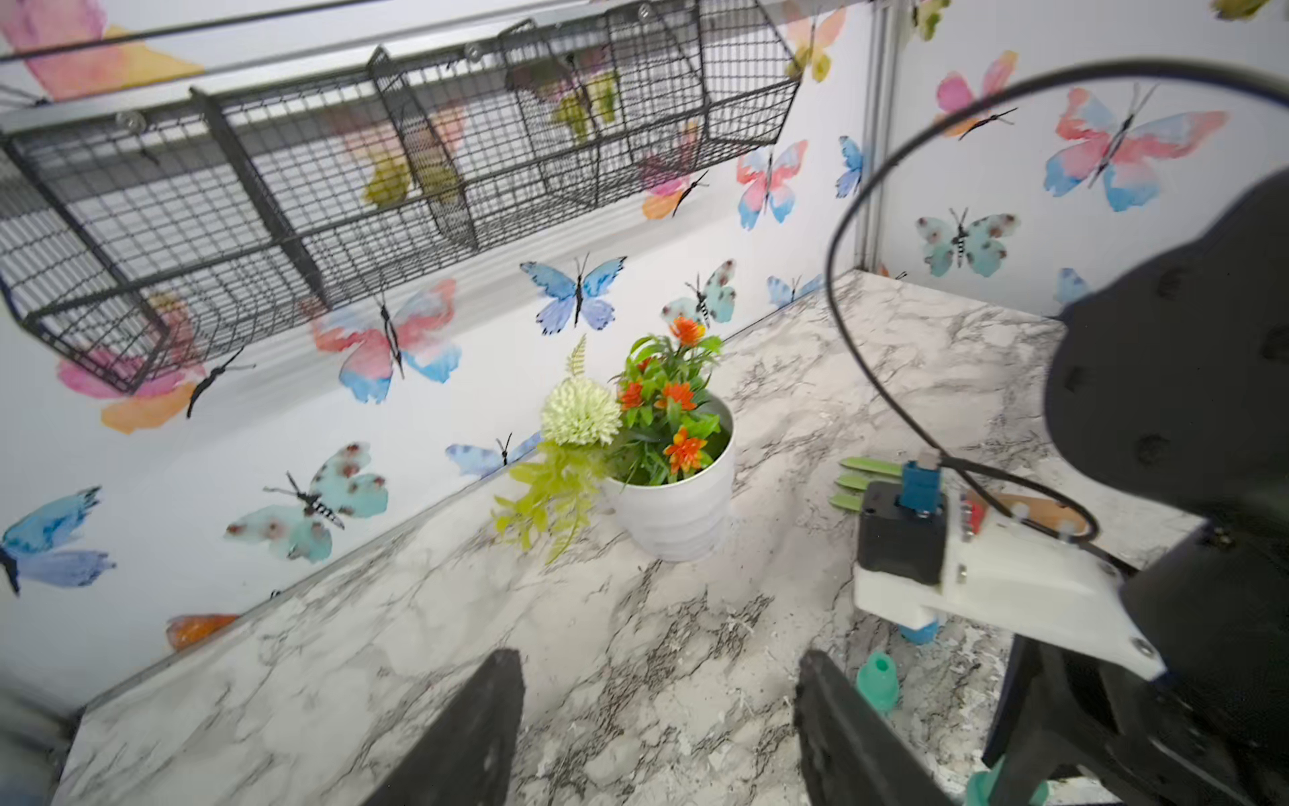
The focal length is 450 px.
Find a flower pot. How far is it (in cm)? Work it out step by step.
Pixel: (673, 516)
Endpoints: (633, 538), (736, 455)
Apparent span = sqrt((736 - 633)^2 + (538 - 455)^2) = 132 px
Real span ≈ 11.2 cm
Distance from the camera = focal length * real span / apparent span = 450 * 11.2 / 132 = 38.2 cm
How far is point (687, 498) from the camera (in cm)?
35.4
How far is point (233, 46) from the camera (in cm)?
32.5
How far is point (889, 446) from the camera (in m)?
0.48
